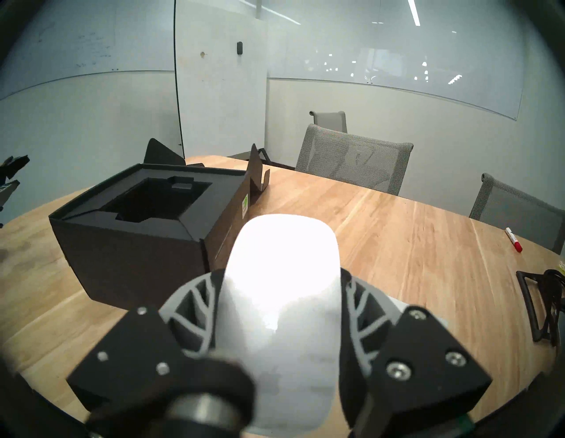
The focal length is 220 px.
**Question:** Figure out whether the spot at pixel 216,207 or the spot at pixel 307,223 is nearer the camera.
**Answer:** the spot at pixel 307,223

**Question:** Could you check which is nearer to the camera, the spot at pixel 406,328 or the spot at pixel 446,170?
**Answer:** the spot at pixel 406,328

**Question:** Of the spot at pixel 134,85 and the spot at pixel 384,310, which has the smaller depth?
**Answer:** the spot at pixel 384,310

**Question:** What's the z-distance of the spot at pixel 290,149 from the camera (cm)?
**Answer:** 288cm

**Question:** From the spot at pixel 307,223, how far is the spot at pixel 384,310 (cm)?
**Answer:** 6cm

